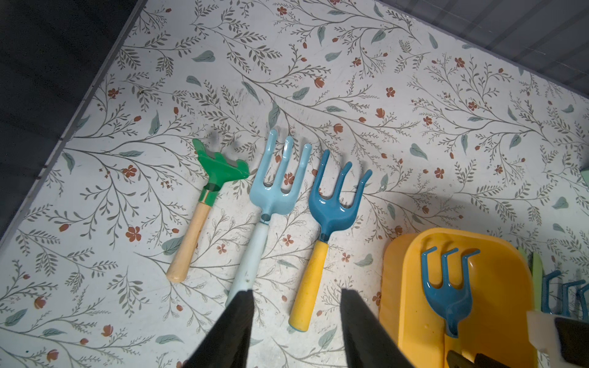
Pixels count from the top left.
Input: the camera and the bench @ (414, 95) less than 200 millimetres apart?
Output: No
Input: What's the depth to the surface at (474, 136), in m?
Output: 0.335
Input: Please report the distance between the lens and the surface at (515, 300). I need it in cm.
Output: 25.5
